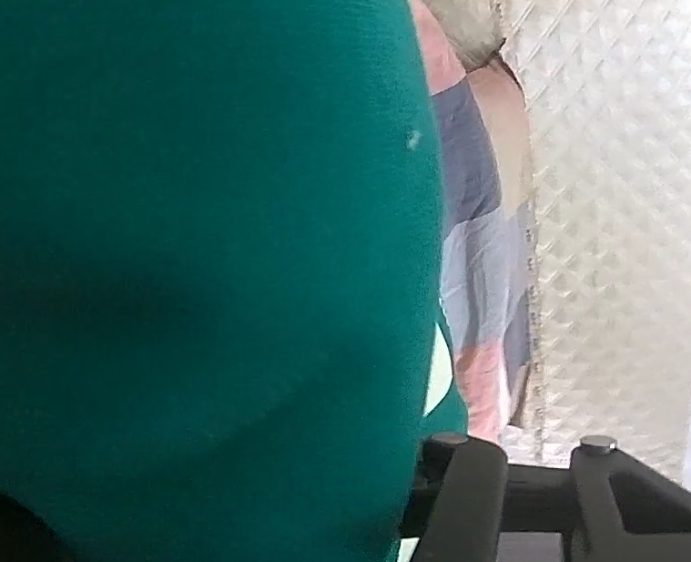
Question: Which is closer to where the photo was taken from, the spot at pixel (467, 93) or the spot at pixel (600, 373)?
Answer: spot at pixel (467, 93)

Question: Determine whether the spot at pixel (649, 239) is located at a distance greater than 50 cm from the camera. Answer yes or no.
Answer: Yes

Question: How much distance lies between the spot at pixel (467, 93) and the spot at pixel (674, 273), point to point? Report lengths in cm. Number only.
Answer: 64.3

